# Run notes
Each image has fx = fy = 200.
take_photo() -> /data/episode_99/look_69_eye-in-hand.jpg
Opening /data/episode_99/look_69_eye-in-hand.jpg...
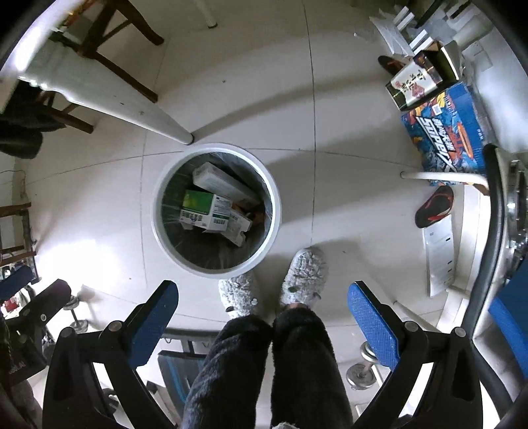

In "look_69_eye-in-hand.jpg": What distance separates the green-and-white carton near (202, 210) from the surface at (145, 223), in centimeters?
Just about 36.1 centimeters.

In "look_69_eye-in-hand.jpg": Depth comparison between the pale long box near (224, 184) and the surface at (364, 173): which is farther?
The surface at (364, 173) is deeper.

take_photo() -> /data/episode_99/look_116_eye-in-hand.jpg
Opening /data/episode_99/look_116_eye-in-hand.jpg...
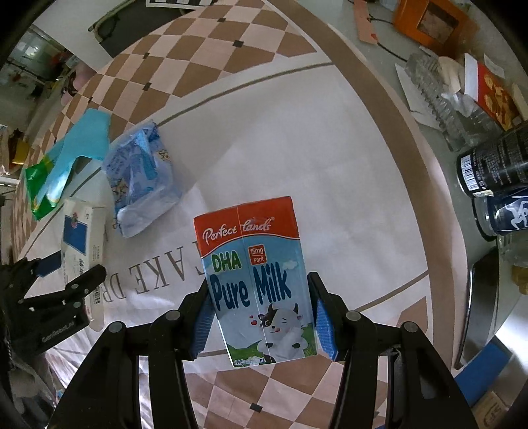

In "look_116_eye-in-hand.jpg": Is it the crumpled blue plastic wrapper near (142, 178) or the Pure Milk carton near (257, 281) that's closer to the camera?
the Pure Milk carton

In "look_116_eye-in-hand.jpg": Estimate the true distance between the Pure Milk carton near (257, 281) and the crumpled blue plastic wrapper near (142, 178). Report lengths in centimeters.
I get 13.8 centimeters.

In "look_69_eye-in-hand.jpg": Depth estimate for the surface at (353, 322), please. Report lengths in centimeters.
Estimated at 62.7 centimeters.

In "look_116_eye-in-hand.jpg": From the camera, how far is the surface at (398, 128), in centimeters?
Around 14.6 centimeters.

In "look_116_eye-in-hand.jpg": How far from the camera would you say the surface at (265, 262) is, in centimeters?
That's 9.5 centimeters.

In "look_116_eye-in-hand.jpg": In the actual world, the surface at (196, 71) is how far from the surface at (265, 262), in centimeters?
Just about 22.1 centimeters.

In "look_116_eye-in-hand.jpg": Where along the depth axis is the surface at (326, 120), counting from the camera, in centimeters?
It's about 15.7 centimeters away.

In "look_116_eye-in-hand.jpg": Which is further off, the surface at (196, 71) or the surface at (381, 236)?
Farther: the surface at (196, 71)

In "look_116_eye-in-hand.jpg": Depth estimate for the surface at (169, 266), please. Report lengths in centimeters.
It's about 16.7 centimeters away.

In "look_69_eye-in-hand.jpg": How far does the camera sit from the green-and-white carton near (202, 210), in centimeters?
I'd say 40.5 centimeters.

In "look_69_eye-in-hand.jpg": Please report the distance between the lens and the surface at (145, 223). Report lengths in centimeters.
About 62.5 centimeters from the camera.

